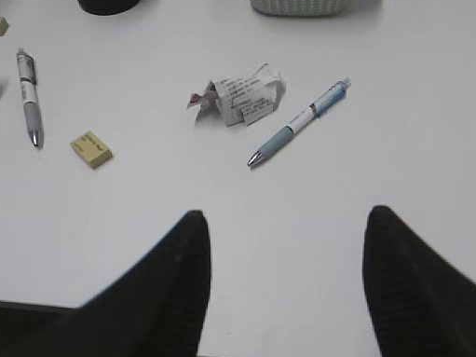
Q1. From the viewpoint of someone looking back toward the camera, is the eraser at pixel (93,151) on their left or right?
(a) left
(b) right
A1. (b) right

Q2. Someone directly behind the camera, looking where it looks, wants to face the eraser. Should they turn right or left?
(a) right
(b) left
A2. (b) left

